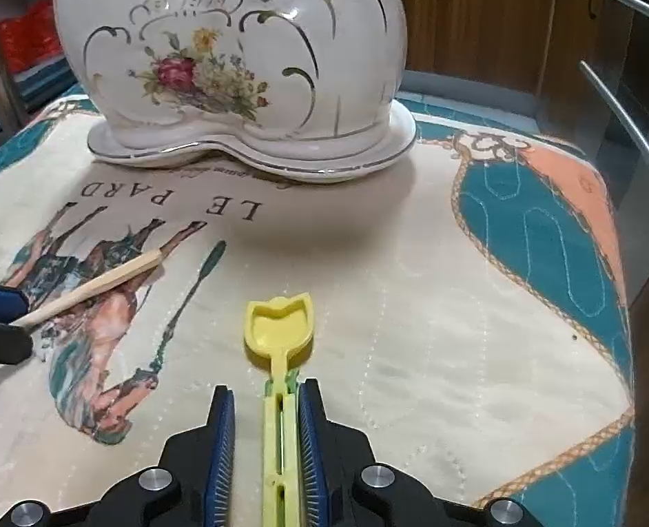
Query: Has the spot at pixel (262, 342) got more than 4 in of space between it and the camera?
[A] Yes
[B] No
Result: A
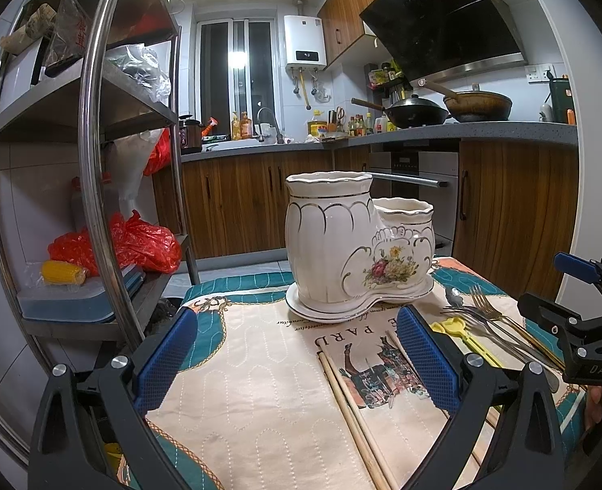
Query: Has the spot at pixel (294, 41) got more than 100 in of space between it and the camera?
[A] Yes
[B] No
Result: B
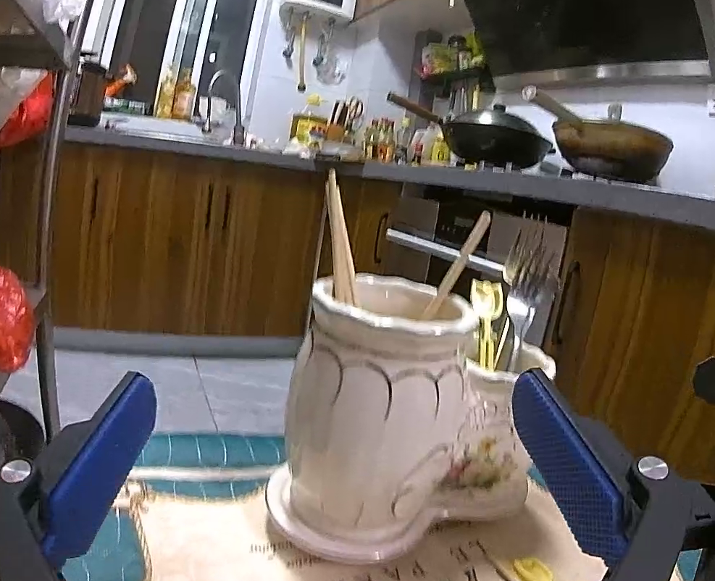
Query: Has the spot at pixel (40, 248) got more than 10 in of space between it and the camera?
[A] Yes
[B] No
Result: A
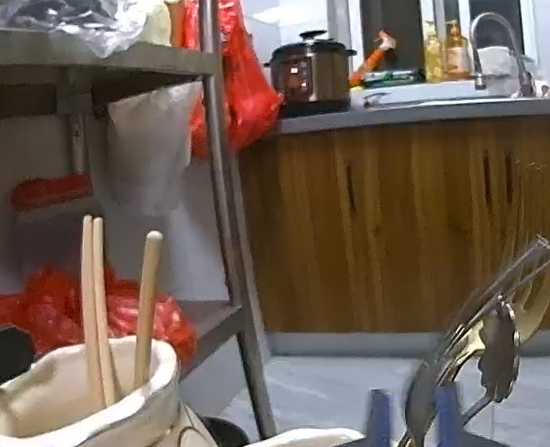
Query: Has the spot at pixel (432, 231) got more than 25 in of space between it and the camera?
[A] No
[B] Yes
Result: B
